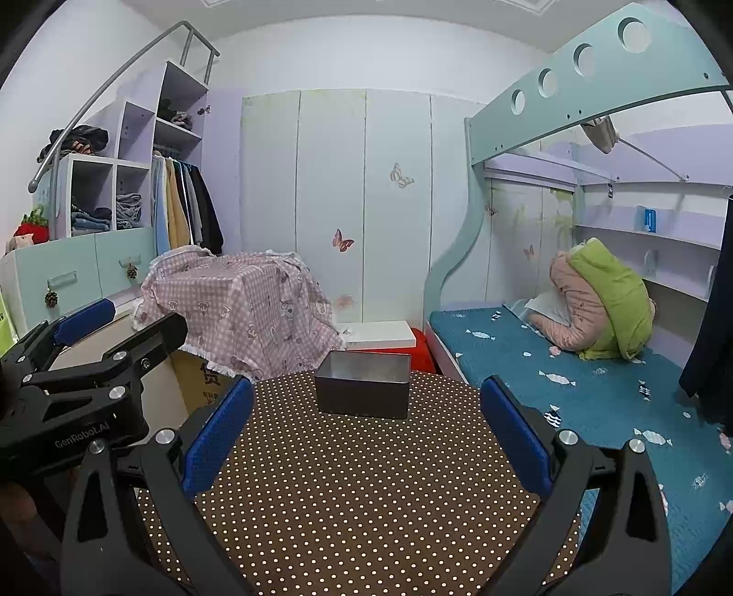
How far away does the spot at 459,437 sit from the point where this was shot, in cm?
Roughly 35.2 cm.

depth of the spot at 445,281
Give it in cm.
The depth is 168.7 cm.

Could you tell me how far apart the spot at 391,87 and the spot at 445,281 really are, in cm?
It comes to 127.2 cm.

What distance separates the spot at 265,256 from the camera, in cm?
That's 130.0 cm.

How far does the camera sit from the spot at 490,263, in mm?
Somewhere near 1674 mm.

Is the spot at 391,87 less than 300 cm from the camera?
Yes.

